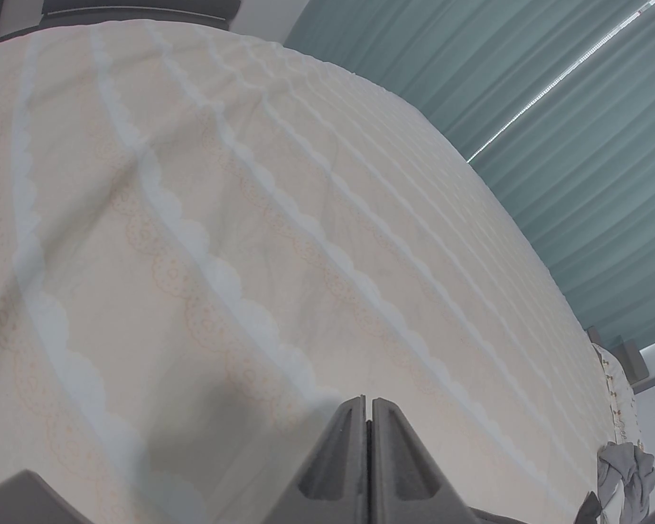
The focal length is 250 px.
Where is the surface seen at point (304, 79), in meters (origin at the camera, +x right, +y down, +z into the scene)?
(-0.047, -0.305, 0.363)

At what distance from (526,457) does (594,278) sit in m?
1.523

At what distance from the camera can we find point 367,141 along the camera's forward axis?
0.334 metres

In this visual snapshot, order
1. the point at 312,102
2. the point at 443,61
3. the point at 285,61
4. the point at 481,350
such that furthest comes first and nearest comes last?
the point at 443,61
the point at 285,61
the point at 312,102
the point at 481,350

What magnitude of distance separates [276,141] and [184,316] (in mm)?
177

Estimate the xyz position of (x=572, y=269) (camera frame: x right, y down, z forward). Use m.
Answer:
(1.381, 0.019, 0.985)

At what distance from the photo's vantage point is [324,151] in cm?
25.1

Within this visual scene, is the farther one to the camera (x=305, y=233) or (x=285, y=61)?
(x=285, y=61)

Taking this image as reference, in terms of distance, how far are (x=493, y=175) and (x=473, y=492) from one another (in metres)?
1.456

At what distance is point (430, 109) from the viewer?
1.235 meters

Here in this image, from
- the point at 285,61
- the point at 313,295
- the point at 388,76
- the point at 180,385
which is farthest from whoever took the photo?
the point at 388,76

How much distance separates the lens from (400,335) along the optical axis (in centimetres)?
16.4

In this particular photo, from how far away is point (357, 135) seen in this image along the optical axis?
0.328 metres

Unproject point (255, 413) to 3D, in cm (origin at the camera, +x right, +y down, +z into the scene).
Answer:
(-3.4, 6.5, 9.6)

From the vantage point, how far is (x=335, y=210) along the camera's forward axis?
0.204 meters

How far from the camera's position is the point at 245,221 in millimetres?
151

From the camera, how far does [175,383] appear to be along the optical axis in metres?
0.088

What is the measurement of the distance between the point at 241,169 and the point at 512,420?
33.0cm

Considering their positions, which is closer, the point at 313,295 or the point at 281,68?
the point at 313,295

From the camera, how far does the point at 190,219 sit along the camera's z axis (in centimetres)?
13.2

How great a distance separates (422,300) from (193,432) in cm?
18.3

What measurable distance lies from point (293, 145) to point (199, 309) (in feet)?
0.585

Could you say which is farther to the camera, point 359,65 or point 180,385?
point 359,65
